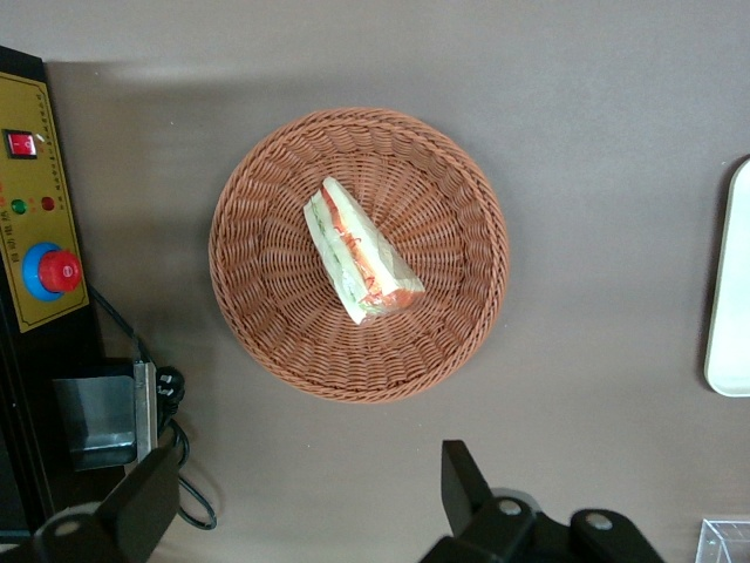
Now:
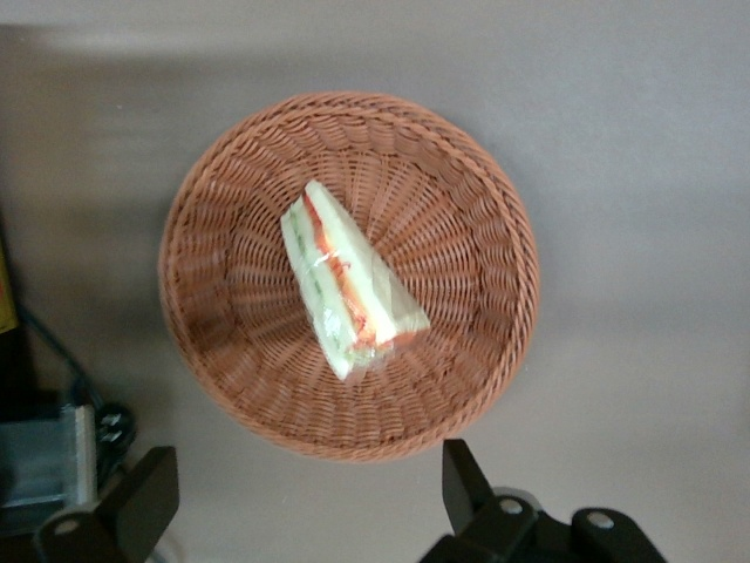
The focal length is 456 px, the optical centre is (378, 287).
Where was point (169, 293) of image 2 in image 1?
[217, 269]
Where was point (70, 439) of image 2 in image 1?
[141, 388]
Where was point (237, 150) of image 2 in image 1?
[269, 155]
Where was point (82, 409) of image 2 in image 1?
[147, 365]
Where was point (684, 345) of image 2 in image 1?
[632, 302]
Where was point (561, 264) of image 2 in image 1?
[529, 239]
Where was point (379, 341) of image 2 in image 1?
[384, 293]
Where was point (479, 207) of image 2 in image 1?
[460, 194]
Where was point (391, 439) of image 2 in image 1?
[396, 383]
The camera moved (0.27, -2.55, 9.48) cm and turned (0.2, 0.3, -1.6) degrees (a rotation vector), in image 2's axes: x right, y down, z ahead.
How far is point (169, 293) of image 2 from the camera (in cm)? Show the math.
Same point in image 1: (217, 269)
Lens distortion: small
Corrected for the turn = (217, 269) rotated by (-0.2, -0.3, 1.6) degrees = (215, 266)
Parallax in x = 215 - 169 = 46 px
Pixels from centre = 215 - 378 = -163 px
Depth = (focal length × move right - pixels from centre × move ahead) / parallax = (456 × 0.27 - (-163) × 9.48) / 46 = (123.12 - (-1545.24)) / 46 = 1668.36 / 46 = 36.3 cm
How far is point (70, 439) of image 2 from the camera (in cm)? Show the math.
Same point in image 1: (141, 388)
Lens distortion: small
Corrected for the turn = (141, 388) rotated by (-0.2, -0.3, 1.6) degrees = (135, 383)
Parallax in x = 135 - 70 = 65 px
Pixels from centre = 135 - 378 = -243 px
Depth = (focal length × move right - pixels from centre × move ahead) / parallax = (456 × 0.27 - (-243) × 9.48) / 65 = (123.12 - (-2303.64)) / 65 = 2426.76 / 65 = 37.3 cm
